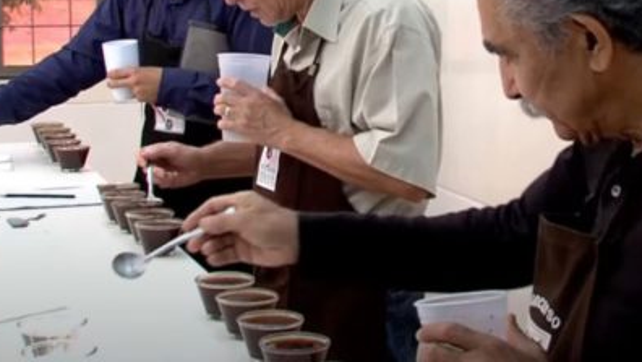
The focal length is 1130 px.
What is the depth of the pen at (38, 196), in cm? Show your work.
Opposite edges: (1, 195), (75, 196)
True size parallel to the image plane ≈ 19.2 cm
Size in the image = √((75 − 1)² + (196 − 195)²) = 74 px
Depth = focal length × true size / size in the image = 1130 × 19.2 / 74 = 293.2 cm
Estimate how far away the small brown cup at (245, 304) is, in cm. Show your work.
Opposite edges: (228, 331), (274, 291)
True size parallel to the image plane ≈ 9.9 cm
Size in the image = √((274 − 228)² + (331 − 291)²) = 61 px
Depth = focal length × true size / size in the image = 1130 × 9.9 / 61 = 183.4 cm
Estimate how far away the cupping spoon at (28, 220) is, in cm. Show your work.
Opposite edges: (6, 220), (46, 215)
True size parallel to the image plane ≈ 9.3 cm
Size in the image = √((46 − 6)² + (220 − 215)²) = 40 px
Depth = focal length × true size / size in the image = 1130 × 9.3 / 40 = 262.7 cm
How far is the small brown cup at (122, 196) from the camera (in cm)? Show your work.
Opposite edges: (108, 217), (141, 190)
True size parallel to the image plane ≈ 9.9 cm
Size in the image = √((141 − 108)² + (217 − 190)²) = 43 px
Depth = focal length × true size / size in the image = 1130 × 9.9 / 43 = 260.2 cm
